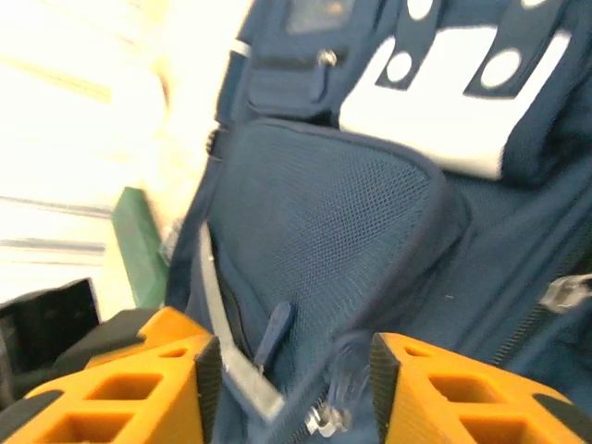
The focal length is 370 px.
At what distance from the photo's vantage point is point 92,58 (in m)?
0.669

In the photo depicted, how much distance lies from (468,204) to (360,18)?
0.140 m

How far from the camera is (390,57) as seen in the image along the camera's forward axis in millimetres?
202

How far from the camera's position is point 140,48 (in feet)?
2.188

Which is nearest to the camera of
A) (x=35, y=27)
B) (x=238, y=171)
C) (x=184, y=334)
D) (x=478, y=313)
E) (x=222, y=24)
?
(x=478, y=313)

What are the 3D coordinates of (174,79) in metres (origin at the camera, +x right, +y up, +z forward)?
(-0.180, 0.211, 0.545)

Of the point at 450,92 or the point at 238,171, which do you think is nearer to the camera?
the point at 450,92

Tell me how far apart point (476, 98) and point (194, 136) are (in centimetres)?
38.6

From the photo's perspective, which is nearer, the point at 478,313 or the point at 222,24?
the point at 478,313

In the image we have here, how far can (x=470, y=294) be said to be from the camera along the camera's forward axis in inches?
6.24

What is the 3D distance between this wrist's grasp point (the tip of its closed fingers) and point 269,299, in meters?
0.125

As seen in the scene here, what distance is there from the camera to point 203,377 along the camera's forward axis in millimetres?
85

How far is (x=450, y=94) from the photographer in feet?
0.568

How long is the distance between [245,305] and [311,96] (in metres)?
0.146

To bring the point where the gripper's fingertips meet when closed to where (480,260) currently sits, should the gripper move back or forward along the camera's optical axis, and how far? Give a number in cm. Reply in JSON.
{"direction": "forward", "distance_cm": 6.6}

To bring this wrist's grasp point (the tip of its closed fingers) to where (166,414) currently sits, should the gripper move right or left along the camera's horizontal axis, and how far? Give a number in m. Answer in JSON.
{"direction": "left", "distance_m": 0.023}

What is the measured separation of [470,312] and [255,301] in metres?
0.126

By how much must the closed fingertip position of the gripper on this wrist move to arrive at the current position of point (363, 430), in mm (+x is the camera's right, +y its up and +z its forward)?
(32, -66, 77)

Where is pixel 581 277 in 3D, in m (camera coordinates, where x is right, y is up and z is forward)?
(0.112, -0.022, 0.141)

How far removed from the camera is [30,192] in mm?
627

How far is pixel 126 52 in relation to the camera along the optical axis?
707 mm

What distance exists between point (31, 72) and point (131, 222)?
1.107ft

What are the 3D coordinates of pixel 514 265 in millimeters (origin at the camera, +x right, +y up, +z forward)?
(94, -20, 154)

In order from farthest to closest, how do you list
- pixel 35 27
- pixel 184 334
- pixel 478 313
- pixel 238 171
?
pixel 35 27 > pixel 238 171 > pixel 184 334 > pixel 478 313

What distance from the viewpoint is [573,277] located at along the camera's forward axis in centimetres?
14.3

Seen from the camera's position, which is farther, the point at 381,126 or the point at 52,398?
the point at 381,126

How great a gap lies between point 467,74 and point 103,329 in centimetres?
22.1
